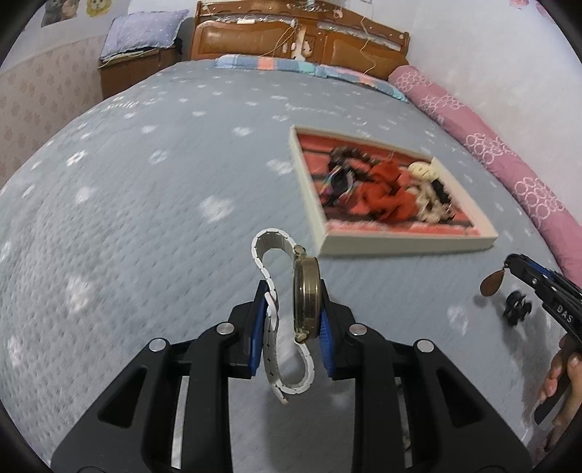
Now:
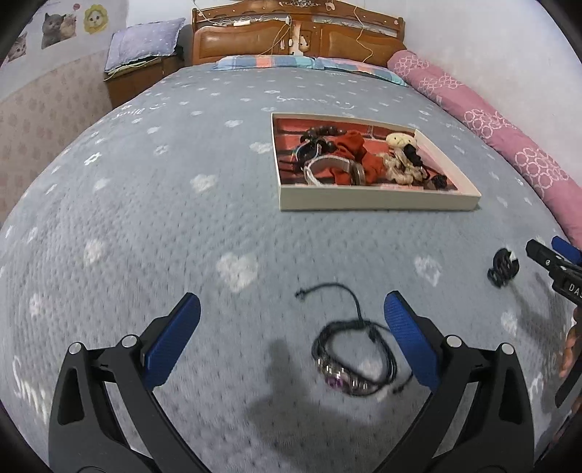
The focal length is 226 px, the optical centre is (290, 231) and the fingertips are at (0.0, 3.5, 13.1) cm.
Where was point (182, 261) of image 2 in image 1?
[201, 323]
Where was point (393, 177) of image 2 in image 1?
[425, 217]
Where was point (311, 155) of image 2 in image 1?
[343, 185]
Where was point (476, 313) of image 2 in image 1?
[494, 357]
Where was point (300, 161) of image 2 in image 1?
[334, 192]
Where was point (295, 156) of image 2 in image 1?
[328, 186]
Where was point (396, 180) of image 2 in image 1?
[428, 219]
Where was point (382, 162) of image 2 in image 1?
[415, 200]
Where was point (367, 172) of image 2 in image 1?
[401, 209]
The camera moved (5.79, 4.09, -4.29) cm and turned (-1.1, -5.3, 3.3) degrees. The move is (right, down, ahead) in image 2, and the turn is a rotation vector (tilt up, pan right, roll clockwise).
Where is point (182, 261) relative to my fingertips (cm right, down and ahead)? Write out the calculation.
Match in image 1: (201, 323)
Lens distortion: too large to triangulate
Depth ≈ 20.2 cm
Right of the camera ≈ -10.7 cm
Down from the camera ≈ 2.9 cm
Offset = (right, down, depth) − fingertips = (-10.7, 2.9, 20.2) − (0.0, 3.5, 13.1) = (-10.7, -0.6, 7.1) cm
Between the fingers? no
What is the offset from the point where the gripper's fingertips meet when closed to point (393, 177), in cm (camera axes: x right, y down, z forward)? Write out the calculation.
Match in image 1: (425, 217)
Lens distortion: too large to triangulate
Depth ≈ 30.2 cm
Right of the camera ≈ 15.1 cm
Down from the camera ≈ -8.0 cm
Offset = (right, down, depth) − fingertips = (15.1, -8.0, 30.2) − (0.0, 3.5, 13.1) = (15.1, -11.5, 17.1) cm
Between the fingers? no
